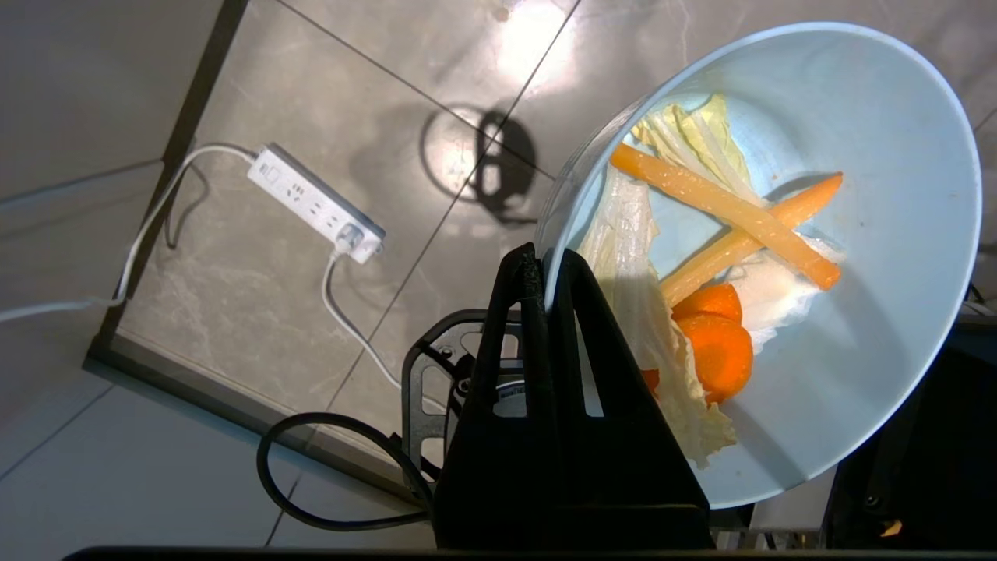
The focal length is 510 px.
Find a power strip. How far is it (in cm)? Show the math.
Position in the image: (278, 172)
Edge pixels: (257, 157), (380, 251)
Apparent size = √((380 − 257)² + (251 − 157)²) = 155 px
Physical size ≈ 21.7 cm
Depth = focal length × physical size ÷ apparent size = 510 × 21.7 ÷ 155 = 71.4 cm
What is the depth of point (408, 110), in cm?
72.5
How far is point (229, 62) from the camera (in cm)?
69.7
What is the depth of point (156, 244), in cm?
80.1
